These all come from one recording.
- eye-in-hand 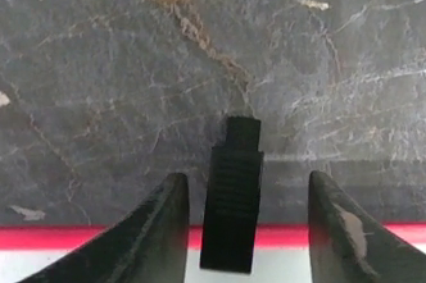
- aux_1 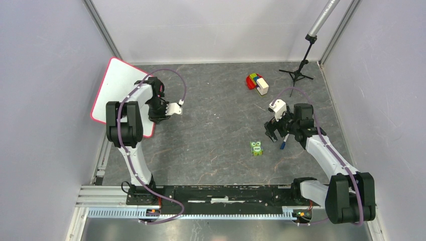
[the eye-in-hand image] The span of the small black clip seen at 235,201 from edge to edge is 1.3 centimetres.
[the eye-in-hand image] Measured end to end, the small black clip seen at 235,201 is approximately 4.1 centimetres.
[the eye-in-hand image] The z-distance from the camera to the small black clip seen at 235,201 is 13.6 centimetres.
